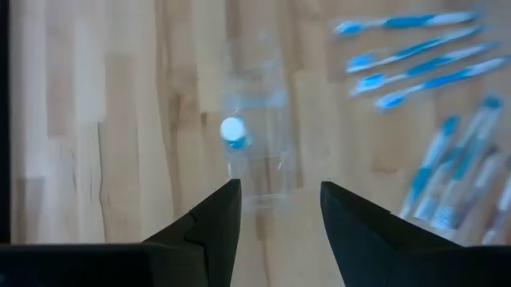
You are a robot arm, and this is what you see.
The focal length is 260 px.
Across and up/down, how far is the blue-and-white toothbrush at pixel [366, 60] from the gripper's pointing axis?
Go 13.9 cm to the right and 4.5 cm up.

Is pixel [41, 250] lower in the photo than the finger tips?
Yes.

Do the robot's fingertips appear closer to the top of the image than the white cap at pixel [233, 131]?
No.

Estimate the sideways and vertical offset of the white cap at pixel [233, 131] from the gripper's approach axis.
The sideways and vertical offset from the gripper's axis to the white cap at pixel [233, 131] is 4.2 cm to the left and 4.0 cm down.

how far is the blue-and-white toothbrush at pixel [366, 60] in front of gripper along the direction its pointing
27.9 cm.

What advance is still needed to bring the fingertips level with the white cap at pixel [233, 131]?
That'd be 22.1 cm.

